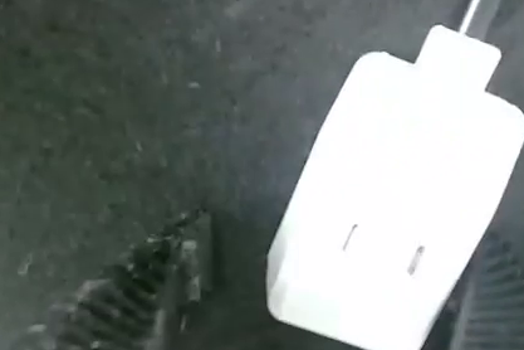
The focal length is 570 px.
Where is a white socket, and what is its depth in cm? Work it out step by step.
Location: (398, 203)
Edge pixels: (335, 338), (465, 38)
Span in the image = √((465 − 335)² + (338 − 38)²) = 327 px
Actual span ≈ 6.0 cm
Distance from the camera = focal length × actual span ÷ span in the image = 570 × 6.0 ÷ 327 = 10.5 cm
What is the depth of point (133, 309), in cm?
9.6
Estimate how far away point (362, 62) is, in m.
0.10
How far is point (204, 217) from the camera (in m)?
0.11
